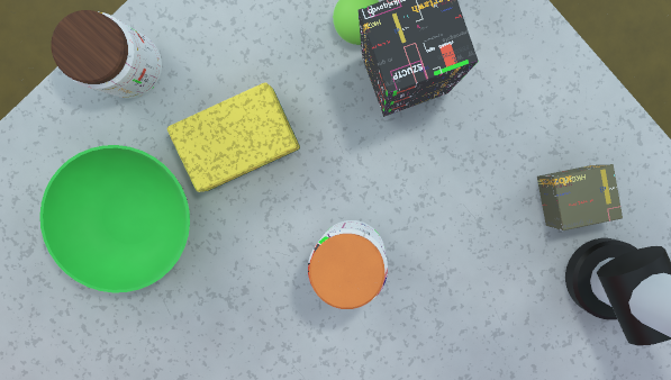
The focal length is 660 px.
Input: For this image, determine the depth of the box @ x=415, y=46. Report lengths in cm. Just the number.
Output: 51.1
Input: Give me the depth of pixel x=431, y=187. Report lengths in cm. Just the number.
Output: 72.0
Input: Which is nearer to the camera, would you say: the bowl @ x=115, y=218 or pixel x=606, y=289?
Output: pixel x=606, y=289
Input: From where this photo was taken, how far away is the jar @ x=348, y=265, in cm? Just the number.
Output: 58.5
